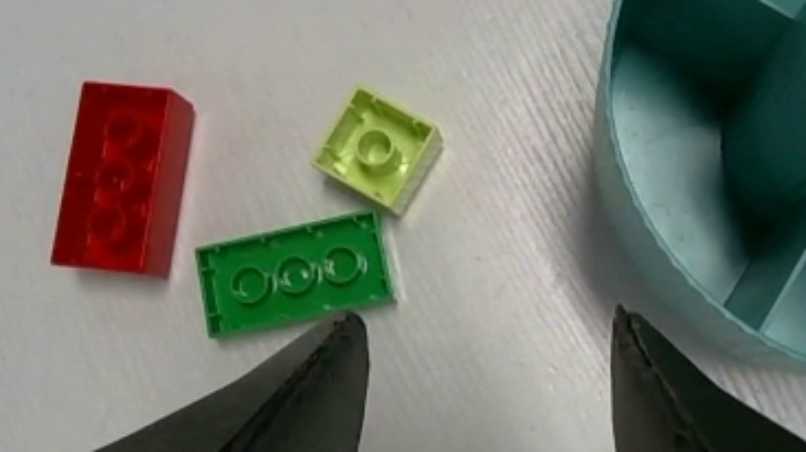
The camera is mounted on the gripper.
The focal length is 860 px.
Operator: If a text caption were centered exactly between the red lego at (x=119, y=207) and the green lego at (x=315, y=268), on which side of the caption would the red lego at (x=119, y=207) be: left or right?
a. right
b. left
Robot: b
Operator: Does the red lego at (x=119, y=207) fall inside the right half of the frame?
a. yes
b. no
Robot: b
